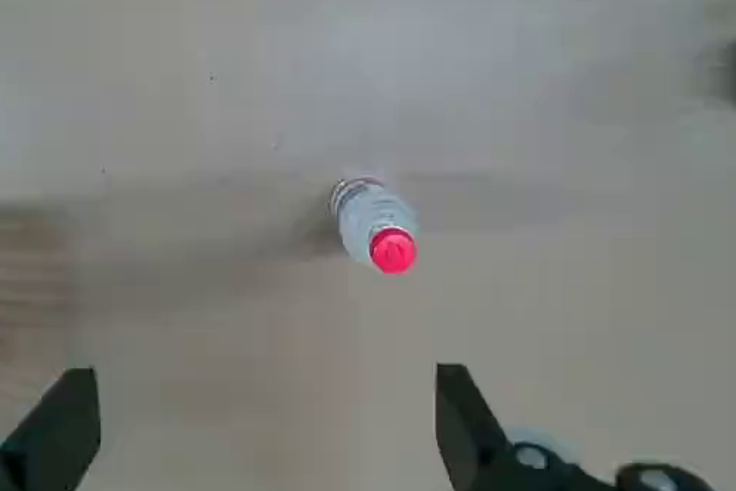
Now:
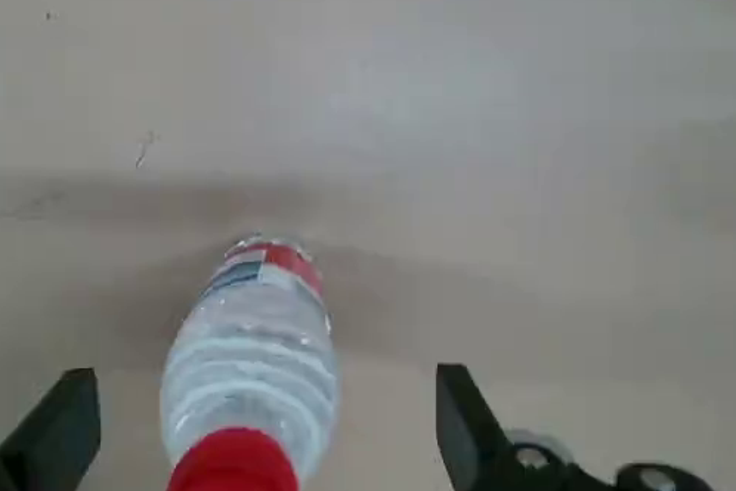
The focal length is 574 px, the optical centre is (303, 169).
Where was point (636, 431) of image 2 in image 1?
[584, 244]
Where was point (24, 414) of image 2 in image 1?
[242, 300]
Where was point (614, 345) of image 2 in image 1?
[563, 198]
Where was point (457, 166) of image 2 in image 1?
[456, 116]
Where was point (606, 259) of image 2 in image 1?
[549, 151]
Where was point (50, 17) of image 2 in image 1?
[215, 78]
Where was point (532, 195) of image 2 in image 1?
[501, 124]
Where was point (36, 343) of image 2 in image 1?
[241, 259]
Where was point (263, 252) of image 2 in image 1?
[360, 181]
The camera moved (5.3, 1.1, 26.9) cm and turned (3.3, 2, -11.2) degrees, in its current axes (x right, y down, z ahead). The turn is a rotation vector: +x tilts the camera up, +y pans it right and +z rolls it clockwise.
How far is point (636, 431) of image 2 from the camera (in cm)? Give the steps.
Same point in image 1: (584, 244)
Lens distortion: small
Corrected for the turn = (584, 244) rotated by (-3.3, -2, 11.2) degrees = (540, 328)
Disparity in y = 328 - 431 = -103 px
Pixels from centre = 328 - 169 = 159 px
Depth = (focal length × move down - pixels from centre × move ahead) / disparity = (574 × 1.1 - 159 × 26.9) / (-103) = (631.4 - 4277.1) / (-103) = -3645.7 / (-103) = 35.4 cm
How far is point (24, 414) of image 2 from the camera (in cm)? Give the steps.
Same point in image 1: (242, 300)
Lens distortion: small
Corrected for the turn = (242, 300) rotated by (-3.3, -2, 11.2) degrees = (193, 319)
Disparity in x = 193 - 24 = 169 px
Pixels from centre = 193 - 303 = -110 px
Depth = (focal length × move right - pixels from centre × move ahead) / disparity = (574 × 5.3 - (-110) × 26.9) / 169 = (3042.2 - (-2959)) / 169 = 6001.2 / 169 = 35.5 cm
